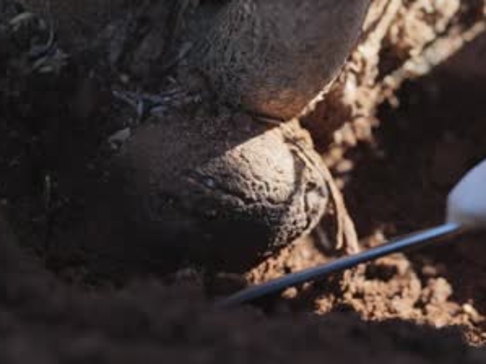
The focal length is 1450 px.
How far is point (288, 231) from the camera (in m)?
0.36
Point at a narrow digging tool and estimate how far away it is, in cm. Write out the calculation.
Location: (340, 265)
Edges: (216, 304), (457, 226)
Apparent size = √((457 - 216)² + (304 - 226)²) = 253 px
True size ≈ 6.0 cm
Distance = focal length × true size / apparent size = 1450 × 6.0 / 253 = 34.4 cm
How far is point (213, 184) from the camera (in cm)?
34.3
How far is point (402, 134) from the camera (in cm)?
43.7
